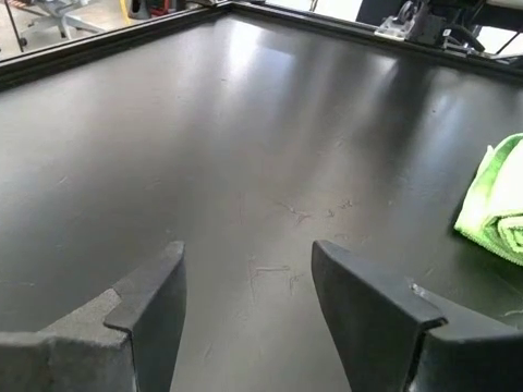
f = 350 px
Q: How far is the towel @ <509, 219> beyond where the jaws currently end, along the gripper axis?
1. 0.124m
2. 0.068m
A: 1
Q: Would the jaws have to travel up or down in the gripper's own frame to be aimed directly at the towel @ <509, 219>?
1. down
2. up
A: 1
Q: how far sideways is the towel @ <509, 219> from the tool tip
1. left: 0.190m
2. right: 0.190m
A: 2
